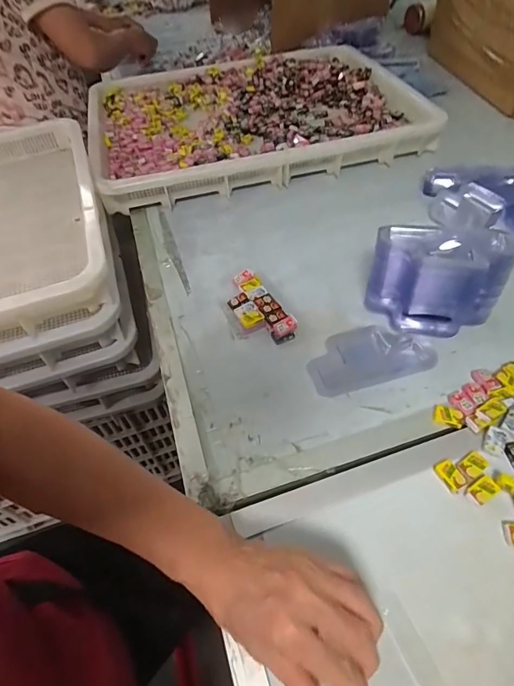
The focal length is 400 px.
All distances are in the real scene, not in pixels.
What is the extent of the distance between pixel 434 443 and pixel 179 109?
0.847 m

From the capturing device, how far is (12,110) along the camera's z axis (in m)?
0.874

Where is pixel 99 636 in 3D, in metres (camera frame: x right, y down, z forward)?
(-0.137, 0.255, 0.351)

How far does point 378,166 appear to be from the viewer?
0.751m

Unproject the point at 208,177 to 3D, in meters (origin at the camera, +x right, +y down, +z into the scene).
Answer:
(-0.081, -0.275, 0.671)

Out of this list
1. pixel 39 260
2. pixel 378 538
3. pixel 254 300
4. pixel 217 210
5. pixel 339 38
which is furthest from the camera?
pixel 339 38

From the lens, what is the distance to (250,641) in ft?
0.871

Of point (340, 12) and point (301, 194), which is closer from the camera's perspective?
point (301, 194)

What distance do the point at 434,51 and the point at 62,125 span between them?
3.255 feet

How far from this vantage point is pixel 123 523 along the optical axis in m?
0.293

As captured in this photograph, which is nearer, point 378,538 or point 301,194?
point 378,538

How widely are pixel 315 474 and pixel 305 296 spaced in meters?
0.240

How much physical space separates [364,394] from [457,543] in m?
0.158

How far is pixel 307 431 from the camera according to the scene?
1.378 ft

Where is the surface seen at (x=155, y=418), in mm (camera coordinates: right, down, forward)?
(-216, 161, 860)

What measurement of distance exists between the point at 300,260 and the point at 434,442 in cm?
30.9

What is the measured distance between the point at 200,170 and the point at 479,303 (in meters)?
0.460

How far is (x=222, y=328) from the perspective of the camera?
0.511m

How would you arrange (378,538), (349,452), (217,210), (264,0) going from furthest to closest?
1. (264,0)
2. (217,210)
3. (349,452)
4. (378,538)

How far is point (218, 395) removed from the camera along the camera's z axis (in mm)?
455

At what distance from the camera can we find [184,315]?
53.8 cm

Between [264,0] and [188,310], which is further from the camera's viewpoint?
[264,0]

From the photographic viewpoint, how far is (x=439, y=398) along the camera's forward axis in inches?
17.07
